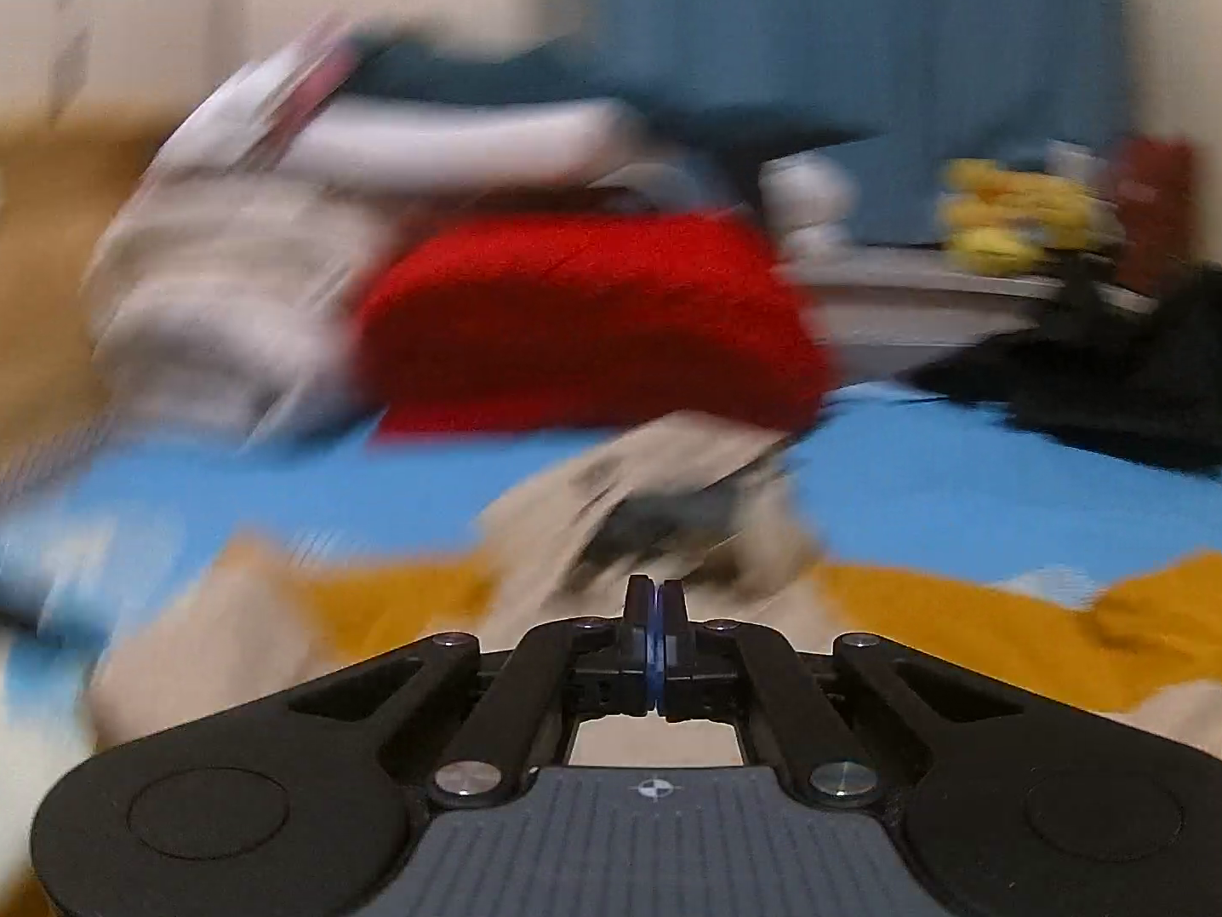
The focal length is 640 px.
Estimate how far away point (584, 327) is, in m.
0.678
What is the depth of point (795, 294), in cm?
72.5
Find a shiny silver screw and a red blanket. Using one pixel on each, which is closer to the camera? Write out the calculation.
Shiny silver screw: pixel (466, 777), depth ≈ 5.6 cm
Red blanket: pixel (594, 319), depth ≈ 67.1 cm
Compare the depths: 5.6 < 67.1
Closer to the camera: shiny silver screw
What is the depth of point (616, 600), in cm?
43.1
